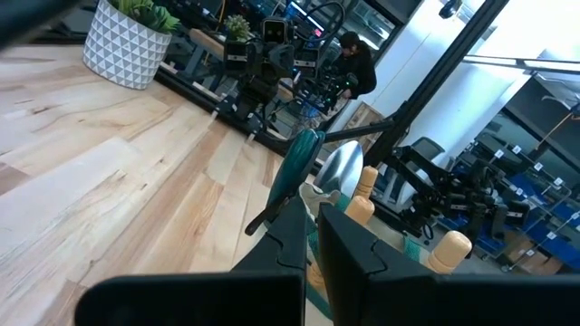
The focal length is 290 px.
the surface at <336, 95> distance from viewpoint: 2.185 m.
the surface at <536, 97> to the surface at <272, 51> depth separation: 3.738 m.
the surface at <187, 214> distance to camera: 0.381 m.
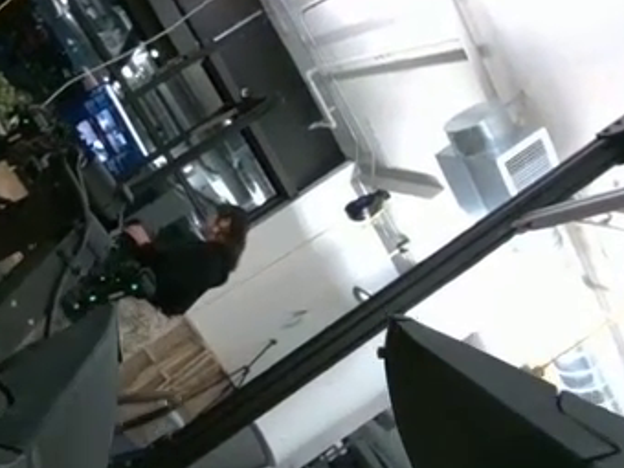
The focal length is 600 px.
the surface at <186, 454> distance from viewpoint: 0.715 m.
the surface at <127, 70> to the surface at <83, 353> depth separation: 4.688 m.
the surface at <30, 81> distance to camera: 4.453 m.
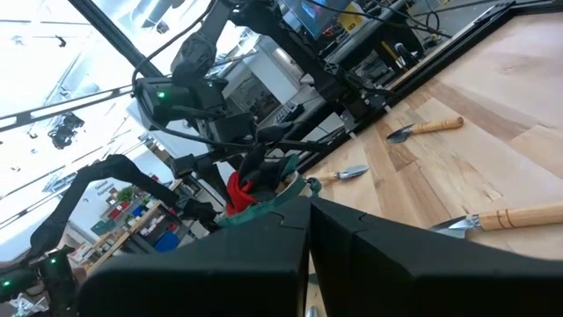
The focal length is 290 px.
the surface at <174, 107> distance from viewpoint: 0.417 m.
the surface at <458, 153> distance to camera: 0.399 m.
